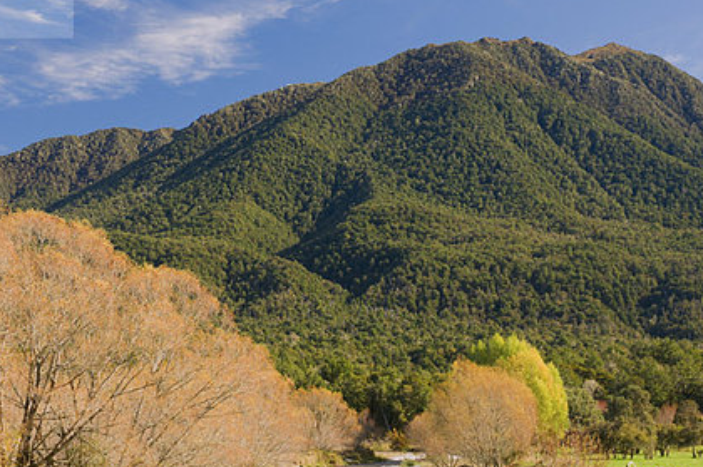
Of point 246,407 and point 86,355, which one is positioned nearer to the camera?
point 86,355

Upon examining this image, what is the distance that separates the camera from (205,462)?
119 feet

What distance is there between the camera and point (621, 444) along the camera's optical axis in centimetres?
7156

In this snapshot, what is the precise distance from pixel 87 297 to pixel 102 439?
6773 millimetres

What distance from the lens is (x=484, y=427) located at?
64.7 meters

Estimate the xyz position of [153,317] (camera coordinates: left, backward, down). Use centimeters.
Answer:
(1025, -3454, 433)

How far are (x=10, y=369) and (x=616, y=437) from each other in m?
62.4

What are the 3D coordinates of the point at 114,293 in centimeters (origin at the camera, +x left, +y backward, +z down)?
(1338, -3771, 341)

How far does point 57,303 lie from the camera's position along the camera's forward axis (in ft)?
94.7

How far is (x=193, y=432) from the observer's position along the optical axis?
1384 inches

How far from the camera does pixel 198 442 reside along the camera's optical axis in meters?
35.3

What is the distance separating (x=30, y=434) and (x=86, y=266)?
16.9m

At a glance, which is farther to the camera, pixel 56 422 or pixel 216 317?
pixel 216 317

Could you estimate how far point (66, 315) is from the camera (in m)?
28.9

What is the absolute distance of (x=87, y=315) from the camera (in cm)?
2998

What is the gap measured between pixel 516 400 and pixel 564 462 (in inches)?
1767

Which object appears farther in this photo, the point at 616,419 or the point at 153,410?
the point at 616,419

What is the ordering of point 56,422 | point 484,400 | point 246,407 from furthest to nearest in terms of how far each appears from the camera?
1. point 484,400
2. point 246,407
3. point 56,422

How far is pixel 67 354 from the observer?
29.6m

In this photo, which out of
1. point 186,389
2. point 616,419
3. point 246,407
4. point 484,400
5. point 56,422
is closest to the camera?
point 56,422

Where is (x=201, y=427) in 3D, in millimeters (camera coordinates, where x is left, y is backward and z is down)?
(8128, -36252, 10531)

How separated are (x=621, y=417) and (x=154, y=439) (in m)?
62.4

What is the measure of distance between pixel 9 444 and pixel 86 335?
5.50m
